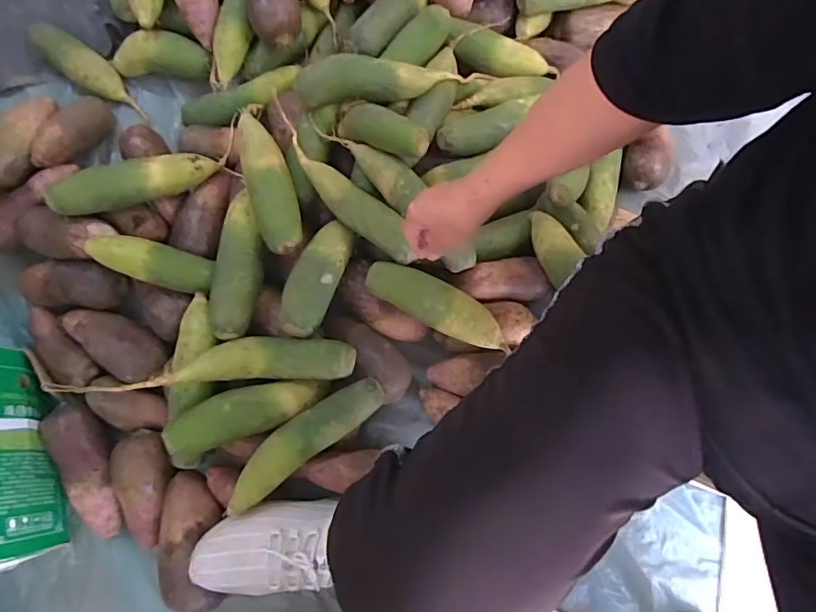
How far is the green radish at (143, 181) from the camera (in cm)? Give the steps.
Opposite edges: (44, 201), (219, 164)
Physical size: about 24.5 cm
Apparent size = sqrt((219 - 44)^2 + (201 - 164)^2) = 179 px
Focal length: about 500 px
Distance = focal length * physical size / apparent size = 500 * 24.5 / 179 = 68.4 cm
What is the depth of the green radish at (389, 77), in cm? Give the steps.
Opposite edges: (294, 89), (462, 77)
Physical size: about 22.9 cm
Apparent size = sqrt((462 - 294)^2 + (89 - 77)^2) = 168 px
Distance = focal length * physical size / apparent size = 500 * 22.9 / 168 = 68.2 cm
